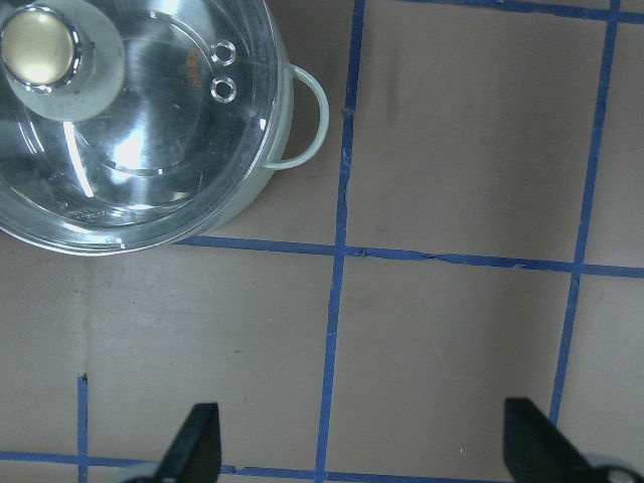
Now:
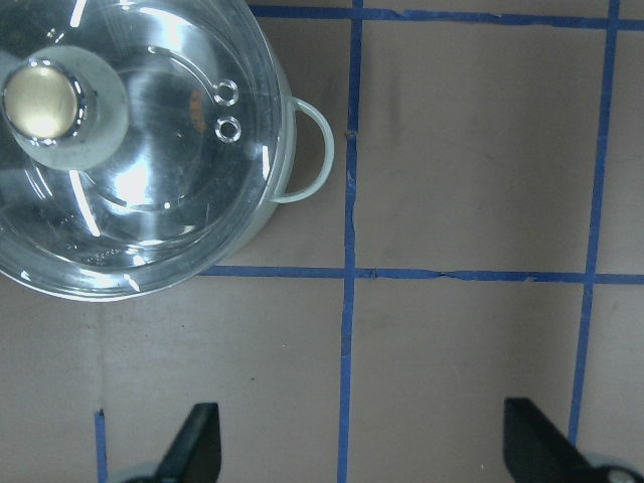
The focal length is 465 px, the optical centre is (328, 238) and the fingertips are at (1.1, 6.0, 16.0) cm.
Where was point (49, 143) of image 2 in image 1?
[43, 89]
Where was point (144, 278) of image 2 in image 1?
[133, 236]
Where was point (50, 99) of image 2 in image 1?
[46, 45]
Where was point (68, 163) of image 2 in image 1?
[62, 113]
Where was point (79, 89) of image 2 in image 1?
[77, 38]
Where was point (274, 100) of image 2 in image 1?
[271, 64]
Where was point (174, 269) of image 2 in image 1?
[163, 229]
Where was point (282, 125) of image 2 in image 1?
[278, 90]
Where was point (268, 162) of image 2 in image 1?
[262, 126]
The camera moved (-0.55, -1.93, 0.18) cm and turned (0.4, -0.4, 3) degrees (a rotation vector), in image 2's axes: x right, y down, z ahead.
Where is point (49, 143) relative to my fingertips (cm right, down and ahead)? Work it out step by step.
Same point in image 1: (43, 89)
Lens distortion: small
Without the rotation = (43, 89) rotated by (-0.4, 0.4, -3) degrees = (41, 108)
Disparity in y = 108 - 143 = -35 px
Pixels from centre = 108 - 238 = -130 px
Depth = (focal length × move down - pixels from centre × move ahead) / disparity = (465 × (-1.93) - (-130) × 0.18) / (-35) = (-897.45 - (-23.4)) / (-35) = -874.05 / (-35) = 25.0 cm
Right of the camera = (x - centre x) × depth / focal length = (49 - 328) × 25.0 / 465 = -15.0 cm
Down from the camera = (y - centre y) × depth / focal length = (143 - 238) × 25.0 / 465 = -5.1 cm
Offset = (right, down, depth) - fingertips = (-15.0, -5.1, 25.0) - (1.1, 6.0, 16.0) = (-16.1, -11.1, 9.0) cm
Between the fingers? no
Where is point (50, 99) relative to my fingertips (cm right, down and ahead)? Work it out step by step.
Same point in image 1: (46, 45)
Lens distortion: small
Without the rotation = (46, 45) rotated by (-0.4, 0.4, -3) degrees = (42, 64)
Disparity in y = 64 - 99 = -35 px
Pixels from centre = 64 - 238 = -174 px
Depth = (focal length × move down - pixels from centre × move ahead) / disparity = (465 × (-1.93) - (-174) × 0.18) / (-35) = (-897.45 - (-31.32)) / (-35) = -866.13 / (-35) = 24.7 cm
Right of the camera = (x - centre x) × depth / focal length = (50 - 328) × 24.7 / 465 = -14.8 cm
Down from the camera = (y - centre y) × depth / focal length = (99 - 238) × 24.7 / 465 = -7.4 cm
Offset = (right, down, depth) - fingertips = (-14.8, -7.4, 24.7) - (1.1, 6.0, 16.0) = (-15.9, -13.4, 8.7) cm
Between the fingers? no
